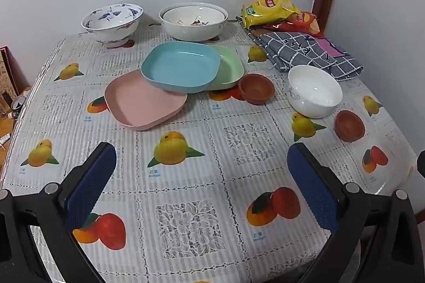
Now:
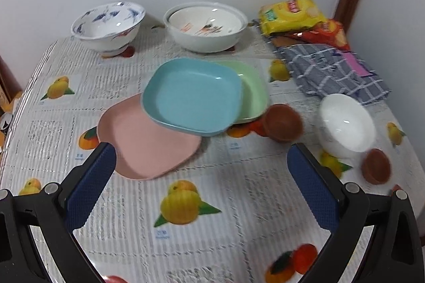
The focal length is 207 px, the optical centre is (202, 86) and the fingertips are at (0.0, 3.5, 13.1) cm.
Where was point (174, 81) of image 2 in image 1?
[166, 57]
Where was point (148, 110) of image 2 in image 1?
[145, 76]
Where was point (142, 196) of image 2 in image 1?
[139, 144]
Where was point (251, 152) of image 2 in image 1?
[230, 111]
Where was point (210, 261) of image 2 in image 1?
[195, 197]
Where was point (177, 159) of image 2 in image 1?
[167, 113]
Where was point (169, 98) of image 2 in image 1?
[162, 69]
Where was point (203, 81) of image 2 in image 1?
[189, 57]
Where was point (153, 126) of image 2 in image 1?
[149, 90]
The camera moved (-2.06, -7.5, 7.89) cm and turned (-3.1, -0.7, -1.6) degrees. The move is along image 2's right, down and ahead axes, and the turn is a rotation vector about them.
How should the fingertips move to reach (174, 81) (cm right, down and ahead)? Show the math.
Match in image 1: (166, 57)
Lens distortion: small
With the camera's turn undone = (166, 57) rotated by (3.1, 0.7, 1.6) degrees = (169, 45)
Disparity in y = 45 - 81 = -36 px
Pixels from centre = 45 - 86 = -41 px
Depth = (focal length * move down - pixels from centre * move ahead) / disparity = (207 * (-7.5) - (-41) * 7.89) / (-36) = (-1552.5 - (-323.49)) / (-36) = -1229.01 / (-36) = 34.1 cm
Right of the camera = (x - centre x) * depth / focal length = (174 - 202) * 34.1 / 207 = -4.6 cm
Down from the camera = (y - centre y) * depth / focal length = (81 - 86) * 34.1 / 207 = -0.8 cm
Offset = (right, down, depth) - fingertips = (-4.6, -0.8, 34.1) - (0.0, 3.5, 13.1) = (-4.6, -4.3, 21.0) cm
Between the fingers? no
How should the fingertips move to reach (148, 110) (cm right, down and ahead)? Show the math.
Match in image 1: (145, 76)
Lens distortion: small
With the camera's turn undone = (145, 76) rotated by (3.1, 0.7, 1.6) degrees = (148, 63)
Disparity in y = 63 - 110 = -47 px
Pixels from centre = 63 - 86 = -23 px
Depth = (focal length * move down - pixels from centre * move ahead) / disparity = (207 * (-7.5) - (-23) * 7.89) / (-47) = (-1552.5 - (-181.47)) / (-47) = -1371.03 / (-47) = 29.2 cm
Right of the camera ≈ -7.8 cm
Down from the camera ≈ 3.5 cm
Offset = (right, down, depth) - fingertips = (-7.8, 3.5, 29.2) - (0.0, 3.5, 13.1) = (-7.8, 0.0, 16.1) cm
Between the fingers? no
